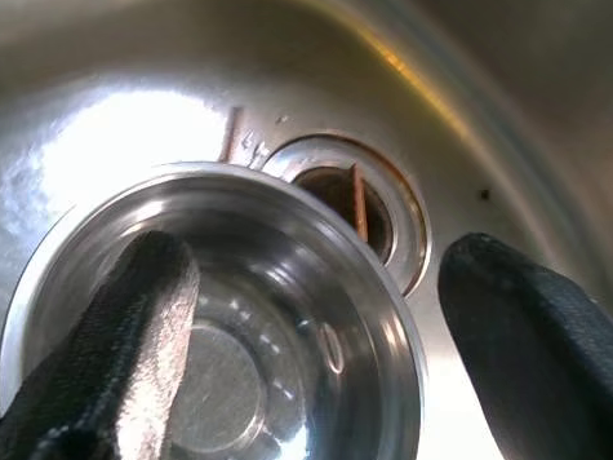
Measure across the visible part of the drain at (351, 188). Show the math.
Physical size ≈ 9.7 cm
Edges: (296, 140), (427, 254)
Size in the image = √((427 - 296)² + (254 - 140)²) = 174 px
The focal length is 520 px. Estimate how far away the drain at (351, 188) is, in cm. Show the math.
Distance = focal length × physical size / size in the image = 520 × 9.7 / 174 = 29.0 cm
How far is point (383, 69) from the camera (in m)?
0.321
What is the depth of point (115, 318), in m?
0.070
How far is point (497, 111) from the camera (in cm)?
31.5
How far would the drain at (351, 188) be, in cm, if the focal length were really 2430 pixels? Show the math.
Distance = focal length × physical size / size in the image = 2430 × 9.7 / 174 = 135.5 cm
